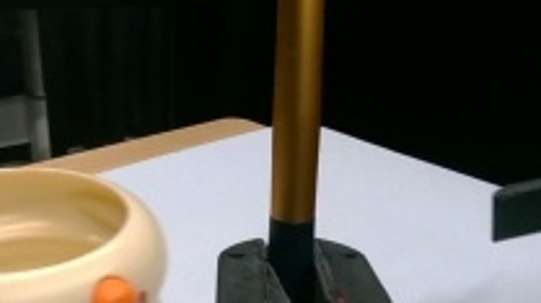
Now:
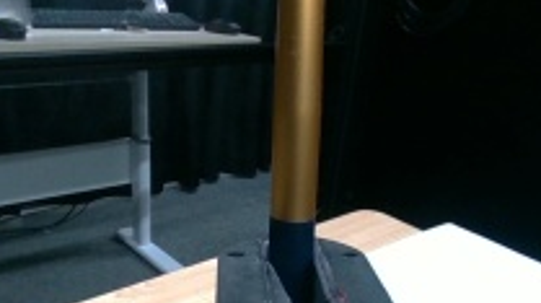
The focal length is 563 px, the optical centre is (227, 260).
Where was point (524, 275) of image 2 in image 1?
[362, 154]
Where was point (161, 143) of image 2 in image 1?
[59, 101]
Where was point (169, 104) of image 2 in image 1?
[66, 63]
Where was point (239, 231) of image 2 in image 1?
hidden
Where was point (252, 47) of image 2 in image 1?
out of view
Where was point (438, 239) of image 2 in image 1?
hidden
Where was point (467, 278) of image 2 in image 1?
hidden
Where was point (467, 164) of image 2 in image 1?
[348, 102]
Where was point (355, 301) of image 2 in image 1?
on the gripper
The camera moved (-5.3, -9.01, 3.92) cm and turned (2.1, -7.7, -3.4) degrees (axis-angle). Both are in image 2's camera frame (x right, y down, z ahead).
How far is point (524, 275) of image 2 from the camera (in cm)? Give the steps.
Same point in image 1: (362, 154)
Lens distortion: small
With the camera's turn undone = (362, 154) rotated by (-2.1, 7.7, 3.4) degrees = (450, 182)
Shift in y = 182 - 275 = -93 px
Pixels from centre = 182 - 260 = -78 px
Depth = (focal length * move down - pixels from centre * move ahead) / shift = (563 * (-9.01) - (-78) * 3.92) / (-93) = (-5072.63 - (-305.76)) / (-93) = -4766.87 / (-93) = 51.3 cm
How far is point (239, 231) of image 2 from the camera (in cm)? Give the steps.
Same point in image 1: hidden, so can't triangulate
Depth by eye ≈ 205.4 cm
